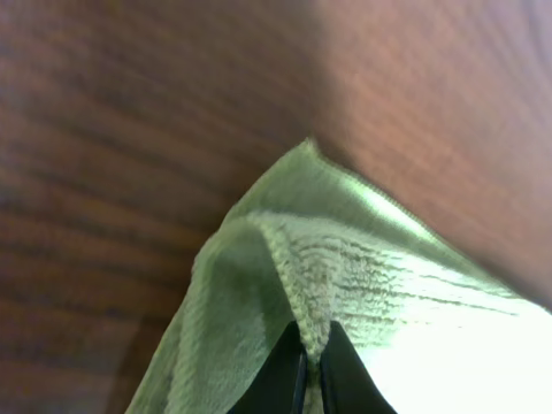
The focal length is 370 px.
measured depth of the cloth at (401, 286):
15.8 cm
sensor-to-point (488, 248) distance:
20.9 cm
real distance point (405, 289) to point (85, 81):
13.9 cm
